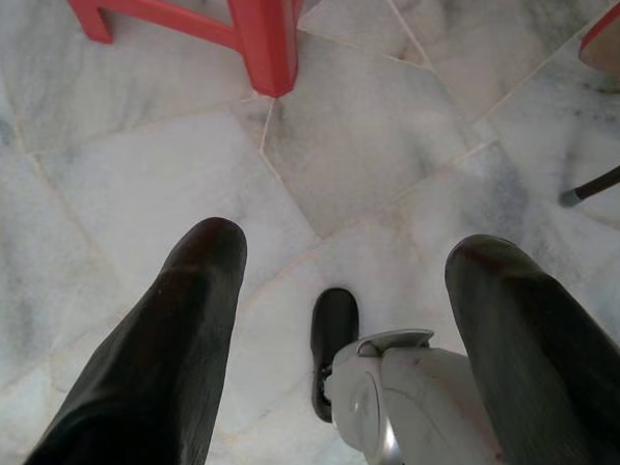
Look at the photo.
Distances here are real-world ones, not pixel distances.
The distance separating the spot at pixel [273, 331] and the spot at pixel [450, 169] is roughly 0.377 meters.
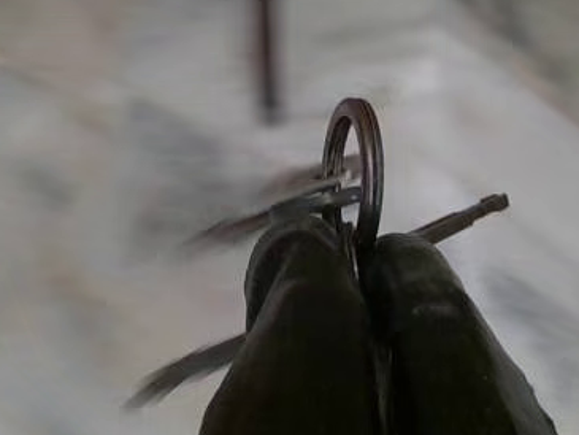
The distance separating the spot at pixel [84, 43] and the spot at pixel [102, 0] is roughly 0.055 meters.
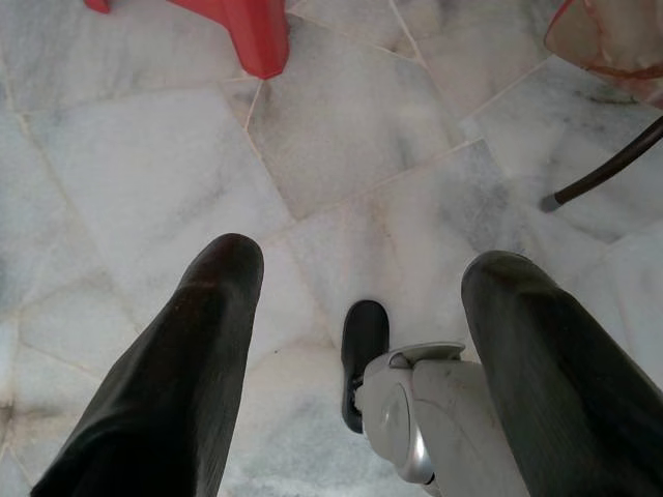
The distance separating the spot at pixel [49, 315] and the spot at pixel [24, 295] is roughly 0.048 meters.
